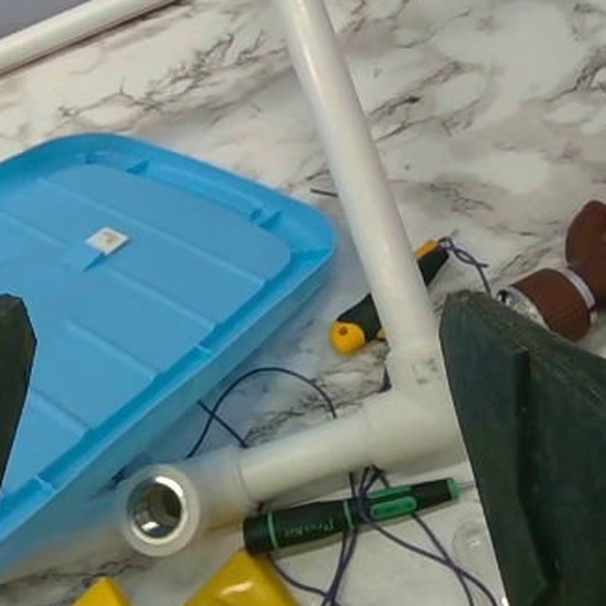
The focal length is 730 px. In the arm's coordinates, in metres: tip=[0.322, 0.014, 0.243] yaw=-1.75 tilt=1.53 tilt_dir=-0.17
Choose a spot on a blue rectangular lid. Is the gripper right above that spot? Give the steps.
Blue rectangular lid: pixel (155, 263)
Spot straight below the gripper: (415, 556)
Error right in the picture ≈ -0.115 m
Error up in the picture ≈ 0.150 m
Picture right, in the arm's axes = (cos(yaw), sin(yaw)) = (cos(-1.75), sin(-1.75)) = (-0.178, -0.984)
Picture up, in the arm's axes = (-sin(yaw), cos(yaw)) = (0.984, -0.178)
Move = error right × picture right + error up × picture up = -0.115 × (-0.178, -0.984) + 0.150 × (0.984, -0.178) = (0.168, 0.086) m
Target = tip + move = (0.322, 0.014) + (0.168, 0.086) = (0.490, 0.100) m
Length of the move = √(0.168² + 0.086²) = 0.189 m
Lined up (within 0.02 m)? 0.189 ≥ 0.02, so no
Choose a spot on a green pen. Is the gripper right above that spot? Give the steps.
Green pen: pixel (307, 523)
Spot straight below the gripper: (415, 556)
Error right in the picture ≈ -0.044 m
Error up in the picture ≈ 0.014 m
Picture right, in the arm's axes = (cos(yaw), sin(yaw)) = (cos(-1.75), sin(-1.75)) = (-0.178, -0.984)
Picture up, in the arm's axes = (-sin(yaw), cos(yaw)) = (0.984, -0.178)
Move = error right × picture right + error up × picture up = -0.044 × (-0.178, -0.984) + 0.014 × (0.984, -0.178) = (0.022, 0.041) m
Target = tip + move = (0.322, 0.014) + (0.022, 0.041) = (0.344, 0.055) m
Length of the move = √(0.022² + 0.041²) = 0.047 m
Lined up (within 0.02 m)? 0.047 ≥ 0.02, so no
